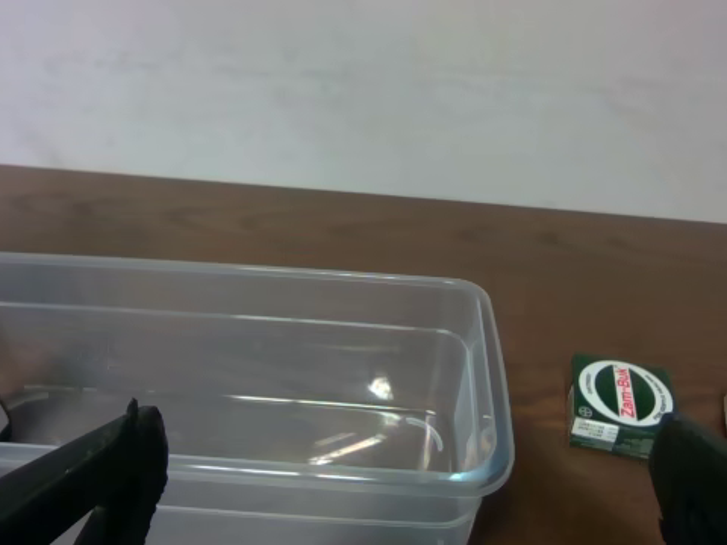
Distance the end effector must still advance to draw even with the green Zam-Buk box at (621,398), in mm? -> Roughly 168 millimetres.
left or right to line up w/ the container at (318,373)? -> Left.
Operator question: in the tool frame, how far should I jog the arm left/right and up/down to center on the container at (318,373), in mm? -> Left 56 millimetres and down 114 millimetres.
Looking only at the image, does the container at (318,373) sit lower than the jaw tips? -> No.
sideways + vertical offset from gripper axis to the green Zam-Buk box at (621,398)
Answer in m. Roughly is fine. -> Right 0.13 metres and down 0.12 metres.
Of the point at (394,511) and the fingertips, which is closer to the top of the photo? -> The fingertips.
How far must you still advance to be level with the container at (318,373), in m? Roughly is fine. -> Roughly 0.18 metres.
